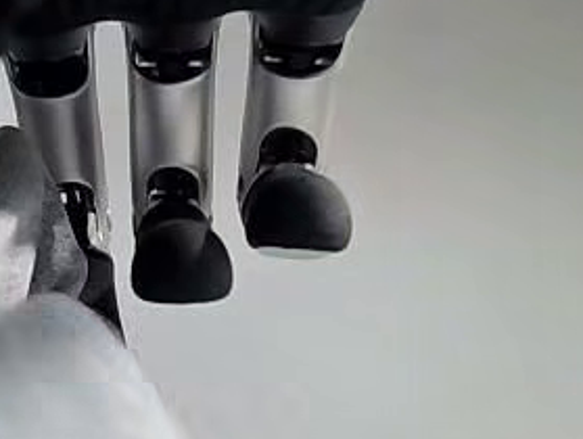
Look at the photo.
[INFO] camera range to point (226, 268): 14.0 centimetres.
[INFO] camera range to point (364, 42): 60.6 centimetres.
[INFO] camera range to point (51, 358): 8.2 centimetres.
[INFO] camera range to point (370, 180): 55.0 centimetres.
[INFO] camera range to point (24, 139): 9.5 centimetres.
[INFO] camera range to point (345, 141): 55.8 centimetres.
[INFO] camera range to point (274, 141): 14.2 centimetres.
